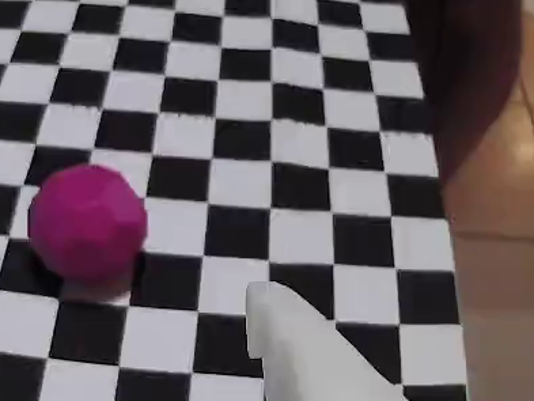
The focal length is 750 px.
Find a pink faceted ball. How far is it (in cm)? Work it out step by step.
Position in the image: (89, 216)
Opposite edges: (34, 197), (139, 249)
Apparent span = sqrt((139 - 34)**2 + (249 - 197)**2) = 117 px
Real span ~ 3.2 cm
Distance = focal length * real span / apparent span = 750 * 3.2 / 117 = 20.5 cm
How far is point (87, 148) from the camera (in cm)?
25.0
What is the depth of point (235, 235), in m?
0.229
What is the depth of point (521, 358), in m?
1.053
